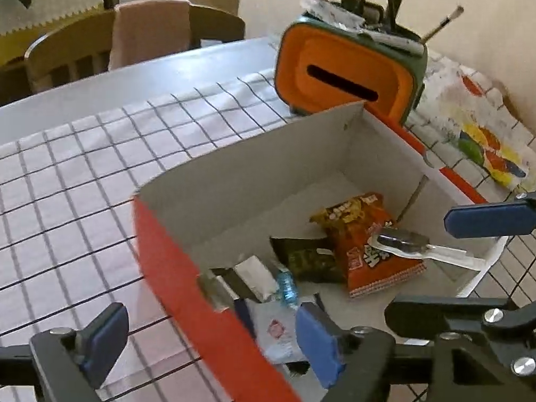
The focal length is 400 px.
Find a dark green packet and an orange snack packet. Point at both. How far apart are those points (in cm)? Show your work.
Dark green packet: at (305, 260), depth ≈ 35.4 cm
Orange snack packet: at (368, 249), depth ≈ 36.5 cm
Gap in the image plane ≈ 6.8 cm
Depth gap = 36.5 - 35.4 = 1.1 cm
Distance = √(gap in the image plane² + depth gap²) = √(6.8² + 1.1²) = 6.9 cm
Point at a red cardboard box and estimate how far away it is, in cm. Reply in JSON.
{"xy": [214, 318], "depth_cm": 25.1}
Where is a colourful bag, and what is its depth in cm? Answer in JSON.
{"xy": [483, 137], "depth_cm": 54.1}
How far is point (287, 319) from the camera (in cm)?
30.5
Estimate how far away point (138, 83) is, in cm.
57.2
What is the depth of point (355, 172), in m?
0.451
